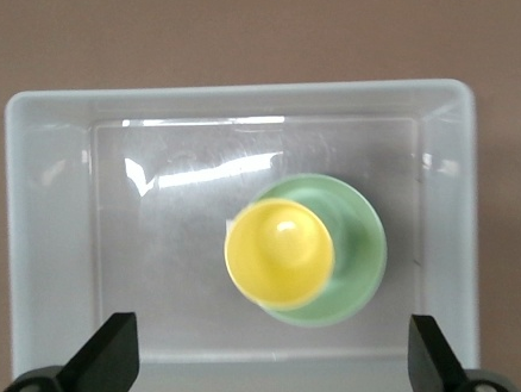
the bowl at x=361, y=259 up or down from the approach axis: down
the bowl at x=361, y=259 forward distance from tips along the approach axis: 20.7 centimeters
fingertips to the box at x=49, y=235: 26.7 centimeters
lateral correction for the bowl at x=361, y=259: right
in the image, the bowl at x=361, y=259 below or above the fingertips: above
